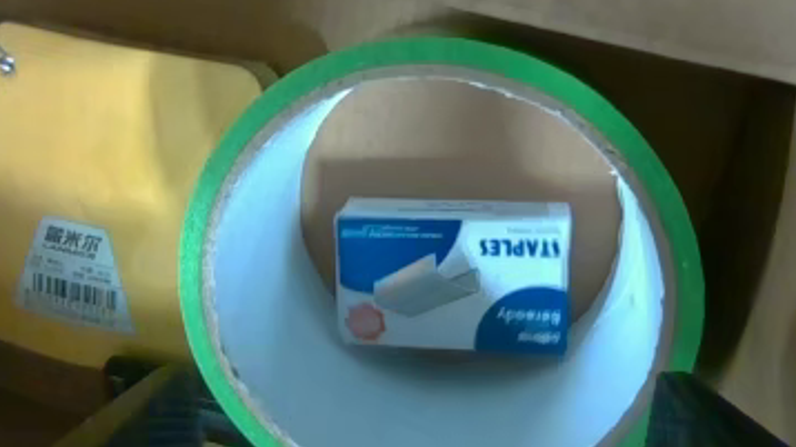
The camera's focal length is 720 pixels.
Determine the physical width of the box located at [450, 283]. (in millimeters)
33 millimeters
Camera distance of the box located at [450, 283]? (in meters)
The box located at [450, 283] sits about 0.159 meters away.
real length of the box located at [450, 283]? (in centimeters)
It's 5.0 centimeters long.
